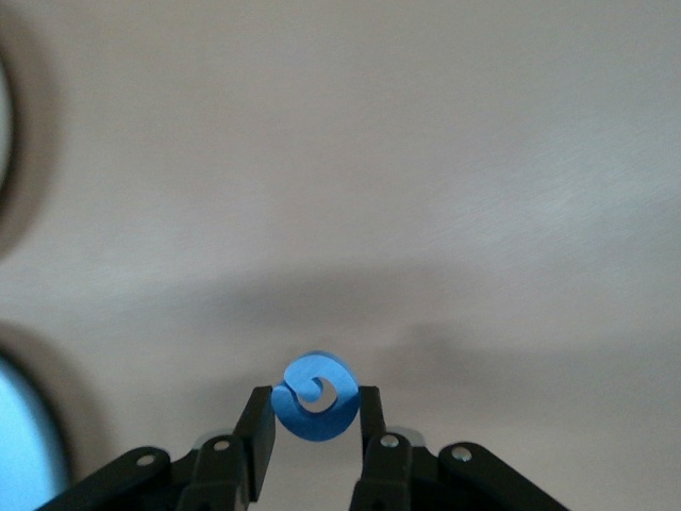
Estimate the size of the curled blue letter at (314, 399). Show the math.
Physical size ~ 3.1 cm
Endpoints: (287, 427), (348, 366)
Apparent size = sqrt((348 - 287)**2 + (427 - 366)**2) = 86 px
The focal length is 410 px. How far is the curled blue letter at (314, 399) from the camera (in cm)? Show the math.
Distance = focal length * physical size / apparent size = 410 * 3.1 / 86 = 14.8 cm
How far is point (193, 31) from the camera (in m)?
0.23
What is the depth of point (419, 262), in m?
0.21
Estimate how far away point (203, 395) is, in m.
0.23
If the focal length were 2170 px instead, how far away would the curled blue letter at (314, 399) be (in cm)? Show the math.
Distance = focal length * physical size / apparent size = 2170 * 3.1 / 86 = 78.2 cm
